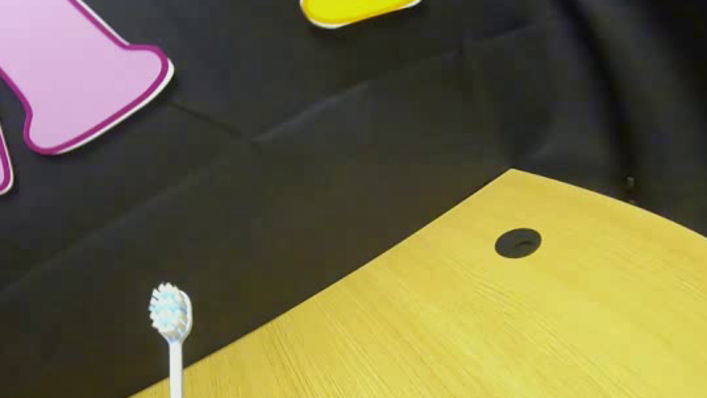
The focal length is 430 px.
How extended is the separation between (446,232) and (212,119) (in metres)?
0.294

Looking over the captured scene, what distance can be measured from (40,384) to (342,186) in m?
0.439

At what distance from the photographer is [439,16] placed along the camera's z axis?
0.443 metres

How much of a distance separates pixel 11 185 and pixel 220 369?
0.318m

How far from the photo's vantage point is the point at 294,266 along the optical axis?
0.451m

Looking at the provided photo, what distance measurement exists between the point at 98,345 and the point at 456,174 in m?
0.477

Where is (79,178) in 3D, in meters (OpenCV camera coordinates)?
(-0.232, -0.030, 0.313)

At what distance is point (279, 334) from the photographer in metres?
0.440

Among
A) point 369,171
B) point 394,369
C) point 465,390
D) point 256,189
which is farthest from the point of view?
point 369,171

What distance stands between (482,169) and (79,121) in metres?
0.455

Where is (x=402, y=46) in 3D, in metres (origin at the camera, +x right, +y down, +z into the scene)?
(0.068, -0.182, 0.429)

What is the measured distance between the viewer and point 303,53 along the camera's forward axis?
1.254 feet

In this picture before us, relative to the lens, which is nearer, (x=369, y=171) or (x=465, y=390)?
(x=465, y=390)

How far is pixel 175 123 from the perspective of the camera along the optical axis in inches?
13.54

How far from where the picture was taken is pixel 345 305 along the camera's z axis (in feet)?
1.460

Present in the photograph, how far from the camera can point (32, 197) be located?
11.57 inches

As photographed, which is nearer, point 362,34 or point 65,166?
point 65,166

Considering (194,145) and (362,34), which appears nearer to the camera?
(194,145)

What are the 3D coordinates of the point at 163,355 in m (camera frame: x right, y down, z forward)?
(-0.211, 0.203, 0.415)

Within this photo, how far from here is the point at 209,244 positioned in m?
0.393

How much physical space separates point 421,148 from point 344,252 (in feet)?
0.526

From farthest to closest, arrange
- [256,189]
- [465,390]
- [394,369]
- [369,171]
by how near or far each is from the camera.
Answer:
[369,171] > [256,189] > [394,369] > [465,390]

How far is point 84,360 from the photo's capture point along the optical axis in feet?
1.196
